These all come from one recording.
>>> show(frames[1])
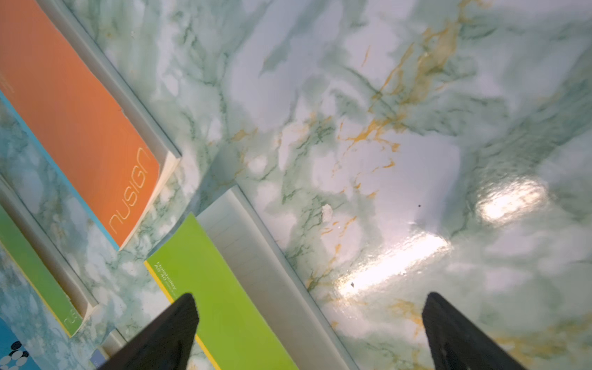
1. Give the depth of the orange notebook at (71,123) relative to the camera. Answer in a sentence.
The depth is 198 mm.
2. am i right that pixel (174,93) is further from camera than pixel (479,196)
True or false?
True.
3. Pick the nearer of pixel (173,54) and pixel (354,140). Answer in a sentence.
That's pixel (354,140).
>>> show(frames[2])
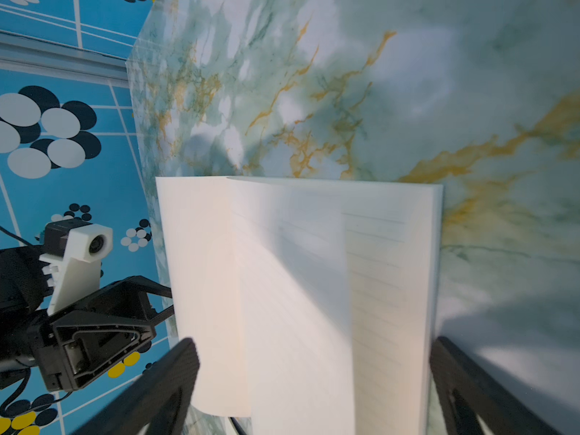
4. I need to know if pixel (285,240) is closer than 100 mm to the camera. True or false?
False.
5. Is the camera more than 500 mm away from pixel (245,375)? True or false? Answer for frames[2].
False.
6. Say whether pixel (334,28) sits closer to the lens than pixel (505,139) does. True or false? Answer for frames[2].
False.
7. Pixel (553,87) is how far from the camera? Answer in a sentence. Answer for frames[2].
The camera is 62 mm from pixel (553,87).
